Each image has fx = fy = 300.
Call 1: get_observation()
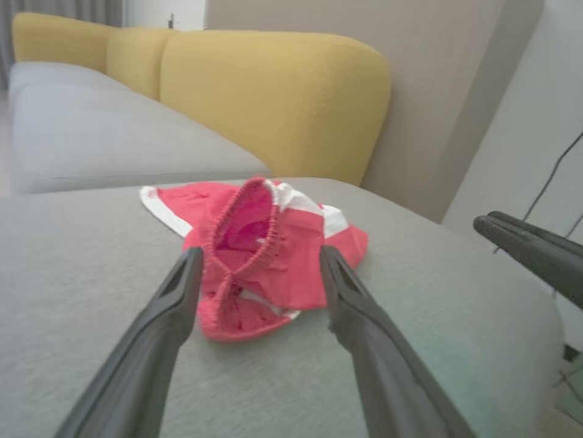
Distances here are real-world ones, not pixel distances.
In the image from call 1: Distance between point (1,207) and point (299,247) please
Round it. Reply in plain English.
The estimated distance from point (299,247) to point (1,207) is 32 cm.
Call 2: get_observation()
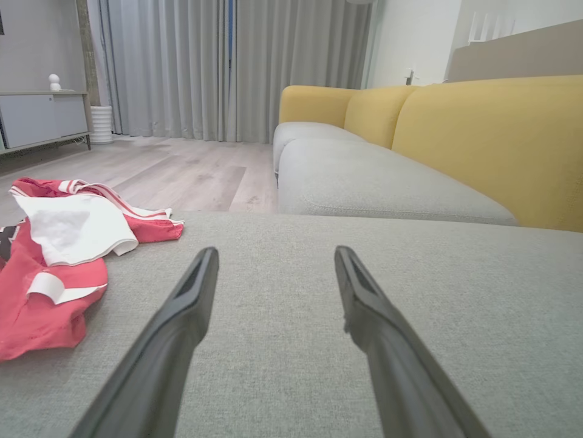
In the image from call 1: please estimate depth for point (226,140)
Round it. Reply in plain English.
The distance between the lens and point (226,140) is 93 cm.
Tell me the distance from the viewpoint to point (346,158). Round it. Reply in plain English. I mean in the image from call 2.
The camera sees point (346,158) at a depth of 108 cm.
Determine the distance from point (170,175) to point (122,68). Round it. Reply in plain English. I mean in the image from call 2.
The straight-line distance between point (170,175) and point (122,68) is 226 cm.
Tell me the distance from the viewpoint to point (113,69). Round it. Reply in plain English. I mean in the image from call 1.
Point (113,69) lies at roughly 207 cm from the camera.
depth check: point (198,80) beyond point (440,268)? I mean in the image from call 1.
yep
